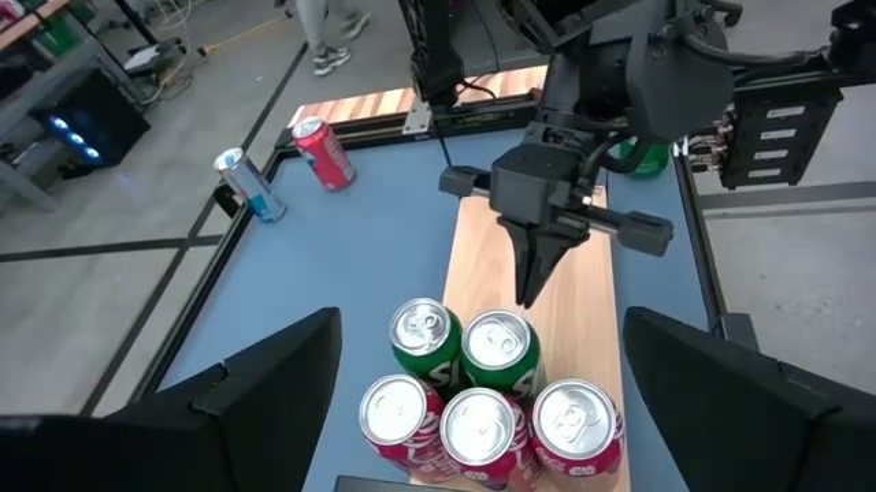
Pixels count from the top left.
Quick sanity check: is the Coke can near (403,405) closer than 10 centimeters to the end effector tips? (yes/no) no
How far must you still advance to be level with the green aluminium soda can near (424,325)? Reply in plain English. The approach depth from the fingertips to the green aluminium soda can near (424,325) is about 22.7 centimeters.
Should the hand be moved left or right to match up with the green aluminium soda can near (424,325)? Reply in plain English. To center on the green aluminium soda can near (424,325), the arm must translate left.
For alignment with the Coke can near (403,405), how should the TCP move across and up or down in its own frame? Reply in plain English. In the gripper frame, pointing the fingers straight at the Coke can near (403,405) calls for a shift of 4.0 centimeters left and 16.9 centimeters down.
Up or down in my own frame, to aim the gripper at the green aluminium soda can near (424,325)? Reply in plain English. In gripper coordinates, pointing straight at the green aluminium soda can near (424,325) requires the gripper to move down.
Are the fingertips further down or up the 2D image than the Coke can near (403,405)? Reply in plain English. The fingertips are further up in the 2D image.
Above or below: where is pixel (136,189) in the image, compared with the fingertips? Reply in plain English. Pixel (136,189) appears above the fingertips in the image.
